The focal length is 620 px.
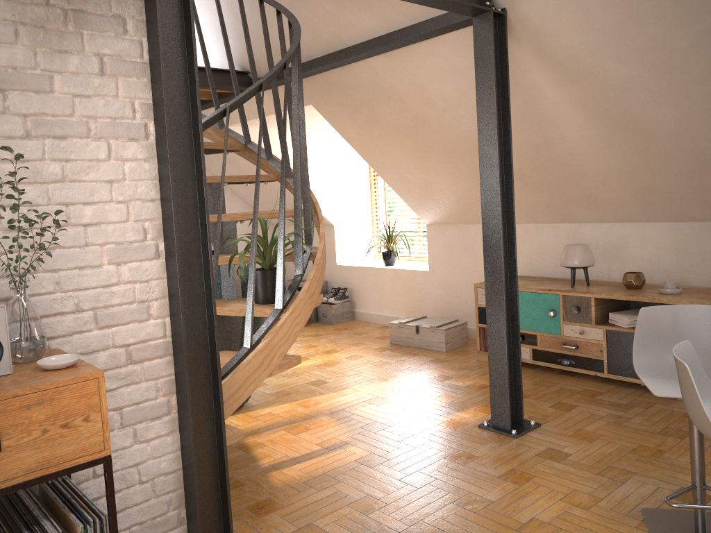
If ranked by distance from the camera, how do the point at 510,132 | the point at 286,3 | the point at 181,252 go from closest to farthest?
the point at 181,252, the point at 510,132, the point at 286,3

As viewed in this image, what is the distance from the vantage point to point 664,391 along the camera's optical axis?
221 centimetres

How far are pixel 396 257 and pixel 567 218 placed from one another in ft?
7.49

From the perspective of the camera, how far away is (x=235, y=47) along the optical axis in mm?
4951

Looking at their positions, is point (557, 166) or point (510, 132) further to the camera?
point (557, 166)

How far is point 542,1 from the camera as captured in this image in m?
3.26

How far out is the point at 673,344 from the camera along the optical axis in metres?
2.52

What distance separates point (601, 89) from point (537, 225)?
1756 millimetres

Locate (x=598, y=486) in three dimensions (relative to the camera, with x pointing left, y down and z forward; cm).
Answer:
(-111, 113, 282)

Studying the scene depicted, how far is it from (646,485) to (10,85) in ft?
9.88

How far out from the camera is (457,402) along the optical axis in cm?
407

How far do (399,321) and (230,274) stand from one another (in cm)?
271

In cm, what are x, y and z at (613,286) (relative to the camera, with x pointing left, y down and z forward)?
(-188, 33, 447)

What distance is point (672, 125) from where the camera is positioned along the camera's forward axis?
3600mm

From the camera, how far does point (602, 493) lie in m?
2.75

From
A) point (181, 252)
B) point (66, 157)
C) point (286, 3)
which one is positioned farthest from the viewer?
point (286, 3)

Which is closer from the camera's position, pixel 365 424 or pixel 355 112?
pixel 365 424

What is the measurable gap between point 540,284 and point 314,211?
2105 mm

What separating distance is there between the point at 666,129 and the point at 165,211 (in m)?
2.96

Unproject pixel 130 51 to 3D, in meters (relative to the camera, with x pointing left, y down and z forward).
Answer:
(0.78, -0.66, 2.14)

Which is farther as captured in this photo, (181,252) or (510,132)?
(510,132)

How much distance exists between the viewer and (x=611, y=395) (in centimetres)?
402

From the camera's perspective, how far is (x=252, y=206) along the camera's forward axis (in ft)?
25.9
